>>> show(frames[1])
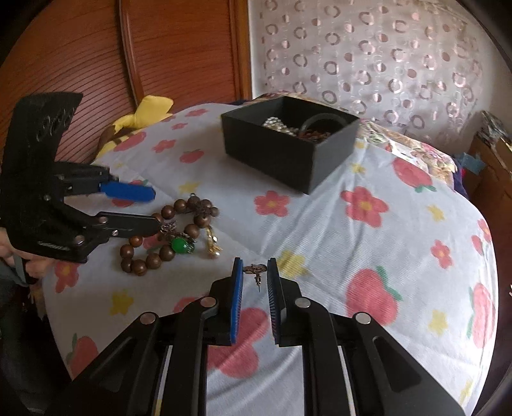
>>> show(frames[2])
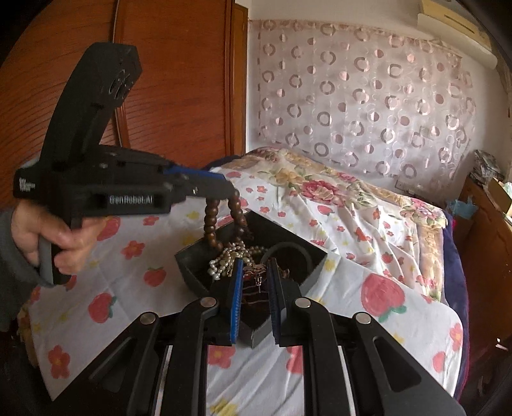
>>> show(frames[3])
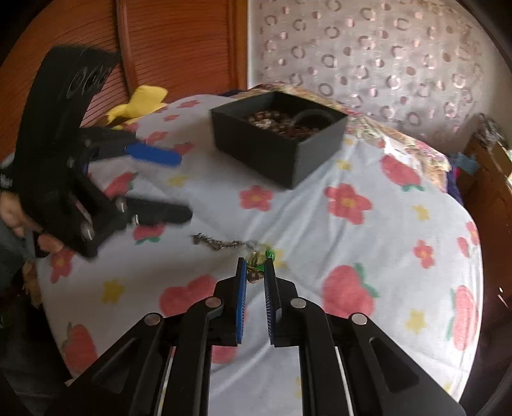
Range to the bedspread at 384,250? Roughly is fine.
158 mm
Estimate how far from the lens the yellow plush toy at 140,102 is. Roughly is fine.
517 mm
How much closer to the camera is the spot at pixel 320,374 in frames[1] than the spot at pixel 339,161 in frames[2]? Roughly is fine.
1796 mm
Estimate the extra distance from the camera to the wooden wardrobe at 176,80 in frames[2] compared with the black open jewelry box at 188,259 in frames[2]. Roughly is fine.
525 mm
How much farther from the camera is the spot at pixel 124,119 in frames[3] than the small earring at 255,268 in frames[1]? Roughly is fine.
428 mm
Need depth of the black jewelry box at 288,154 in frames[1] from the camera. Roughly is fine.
176 mm
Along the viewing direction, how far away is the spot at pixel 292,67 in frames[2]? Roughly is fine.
1548 mm
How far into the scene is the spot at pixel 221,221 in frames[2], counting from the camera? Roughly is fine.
354 mm
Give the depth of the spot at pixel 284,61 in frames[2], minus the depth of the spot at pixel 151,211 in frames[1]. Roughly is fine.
1356 mm
